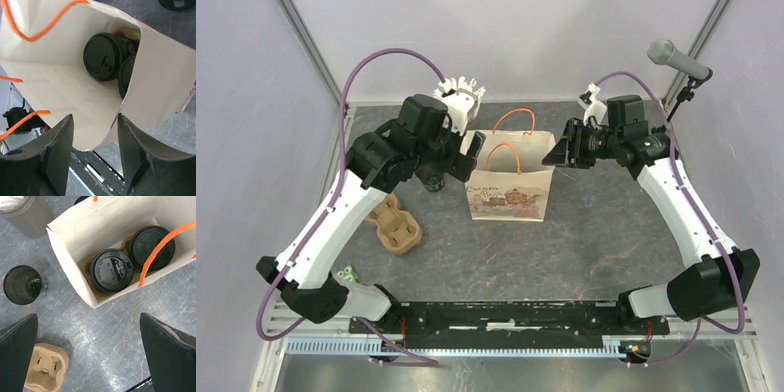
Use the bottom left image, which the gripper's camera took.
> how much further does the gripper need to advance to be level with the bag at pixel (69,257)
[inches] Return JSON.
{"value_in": 3.7}
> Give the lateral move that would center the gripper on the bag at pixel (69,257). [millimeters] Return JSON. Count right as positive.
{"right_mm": -23}
